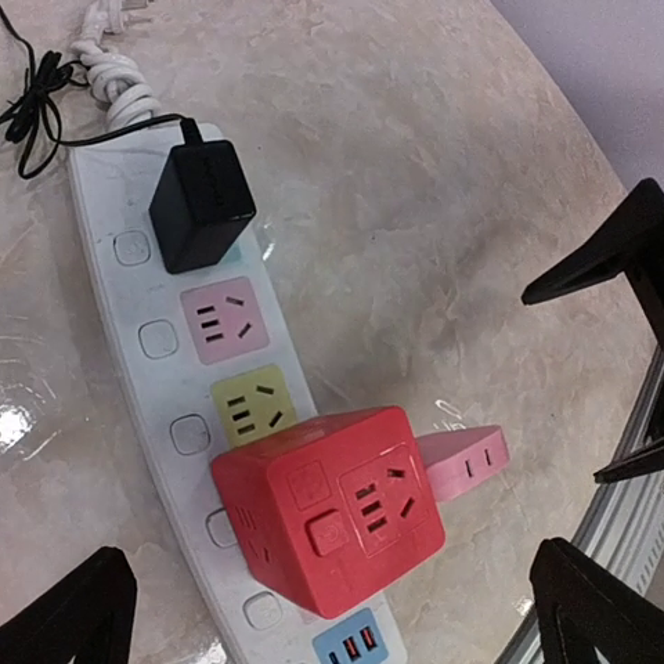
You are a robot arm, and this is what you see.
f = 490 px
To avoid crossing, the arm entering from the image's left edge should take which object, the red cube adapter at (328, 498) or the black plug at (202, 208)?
the black plug
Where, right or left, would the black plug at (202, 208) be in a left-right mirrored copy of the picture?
right
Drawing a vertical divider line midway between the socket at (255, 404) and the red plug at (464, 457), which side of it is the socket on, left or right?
left
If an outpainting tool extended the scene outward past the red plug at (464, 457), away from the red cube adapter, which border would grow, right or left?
right
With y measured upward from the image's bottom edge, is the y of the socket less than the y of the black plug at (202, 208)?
yes
